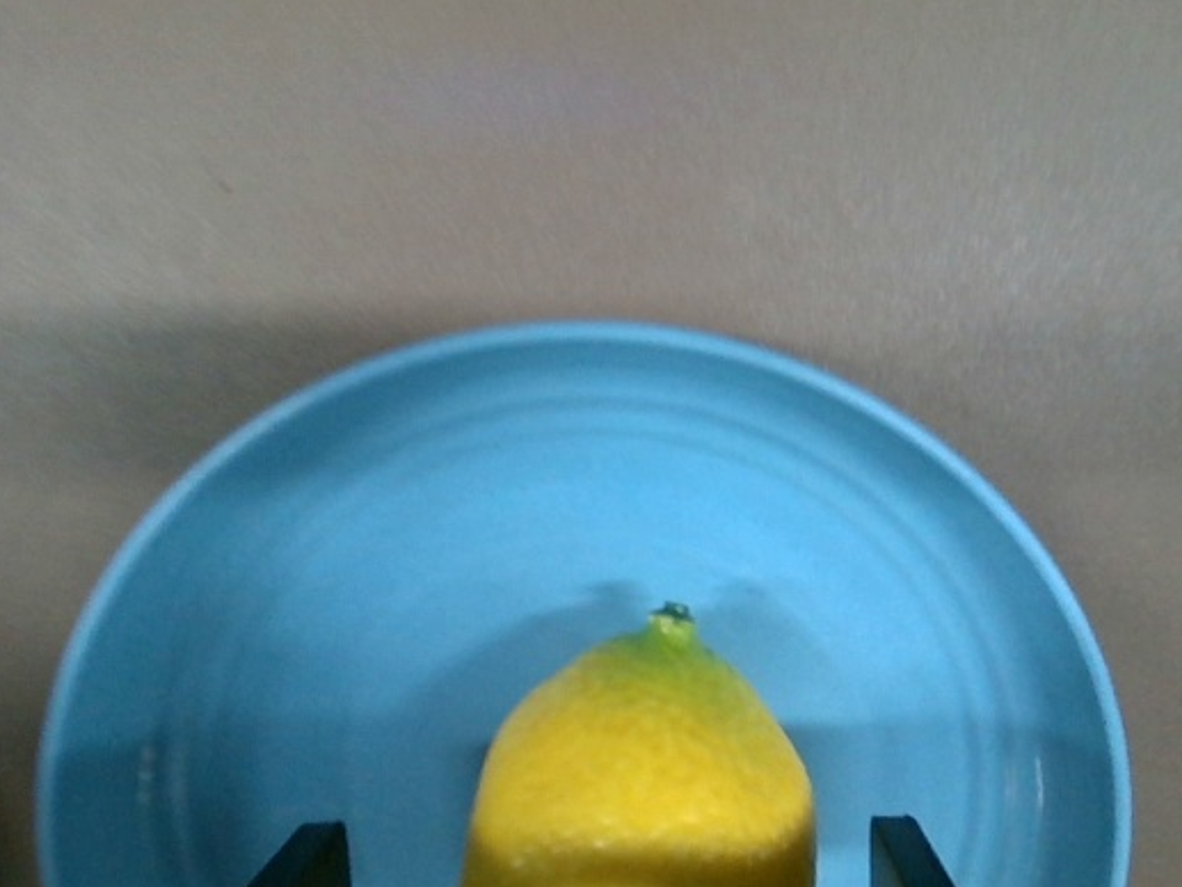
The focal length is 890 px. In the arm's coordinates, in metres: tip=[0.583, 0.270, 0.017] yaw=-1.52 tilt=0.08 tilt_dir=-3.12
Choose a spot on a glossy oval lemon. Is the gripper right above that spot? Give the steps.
Glossy oval lemon: at (639, 849)
Going straight down, the gripper lands at: (612, 830)
Offset right in the picture ≈ 0.006 m
Offset up in the picture ≈ 0.014 m, after correcting for the viewing angle (in raw pixels, the point is below the landing spot)
Picture right, in the arm's axes = (cos(yaw), sin(yaw)) = (cos(-1.52), sin(-1.52)) = (0.051, -0.999)
Picture up, in the arm's axes = (-sin(yaw), cos(yaw)) = (0.999, 0.051)
Move = offset right × picture right + offset up × picture up = 0.006 × (0.051, -0.999) + 0.014 × (0.999, 0.051) = (0.014, -0.005) m
Target = tip + move = (0.583, 0.270) + (0.014, -0.005) = (0.597, 0.265) m
Length of the move = √(0.014² + (-0.005)²) = 0.015 m
Lined up (within 0.02 m)? 0.015 < 0.02, so yes
